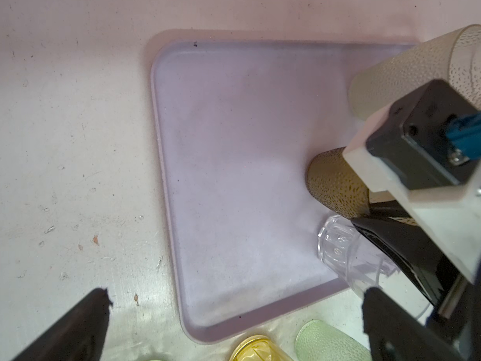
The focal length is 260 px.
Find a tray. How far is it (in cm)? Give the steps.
Position in the image: (250, 102)
Edges: (278, 315), (280, 41)
Apparent size = √((280 - 278)² + (315 - 41)²) = 274 px
Actual size ≈ 27.5 cm
Depth = focal length · actual size / apparent size = 260 · 27.5 / 274 = 26.1 cm
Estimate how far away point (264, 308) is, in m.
0.281
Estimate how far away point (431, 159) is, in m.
0.112
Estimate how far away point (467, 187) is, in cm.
11.1
